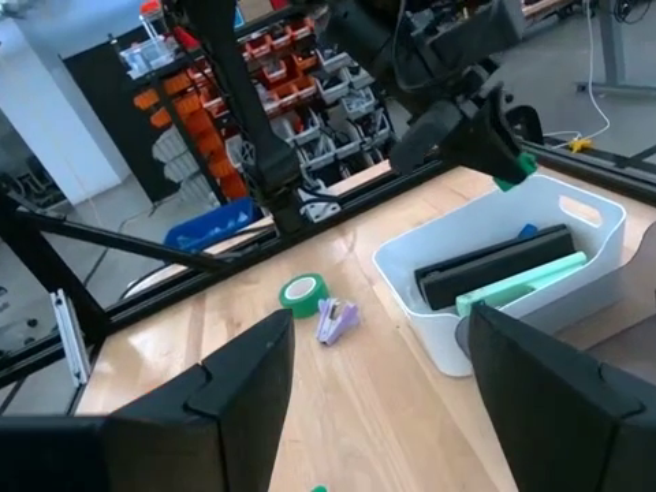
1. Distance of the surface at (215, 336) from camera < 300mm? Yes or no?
No
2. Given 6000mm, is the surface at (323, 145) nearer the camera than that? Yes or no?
Yes
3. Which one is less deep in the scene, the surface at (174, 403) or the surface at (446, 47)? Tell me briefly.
Pretty sure it's the surface at (174, 403).
